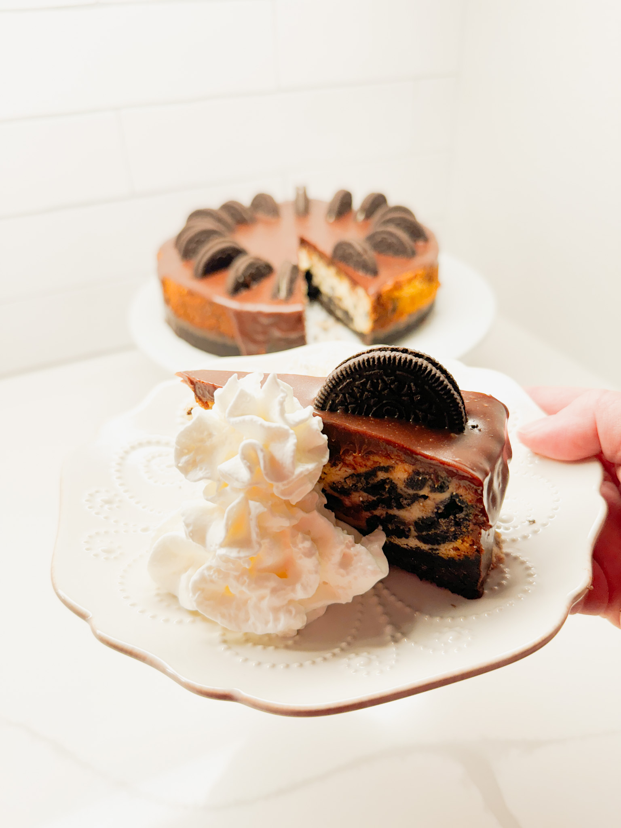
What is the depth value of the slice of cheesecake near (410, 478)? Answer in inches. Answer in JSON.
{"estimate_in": 11.3}
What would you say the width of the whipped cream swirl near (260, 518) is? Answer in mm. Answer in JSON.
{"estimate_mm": 65}
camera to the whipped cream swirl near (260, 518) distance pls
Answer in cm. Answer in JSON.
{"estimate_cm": 26.7}
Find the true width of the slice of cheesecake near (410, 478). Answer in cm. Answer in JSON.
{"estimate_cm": 5.5}
